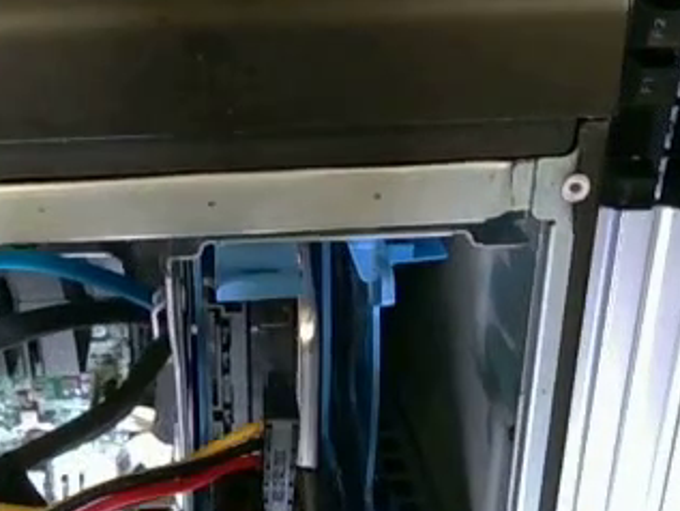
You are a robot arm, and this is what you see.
depth at the disk located at (273, 348) ... 6.9 inches
the spot at pixel (9, 430) observed depth ... 13.0 inches
depth reading for the spot at pixel (172, 35) ... 5.0 inches
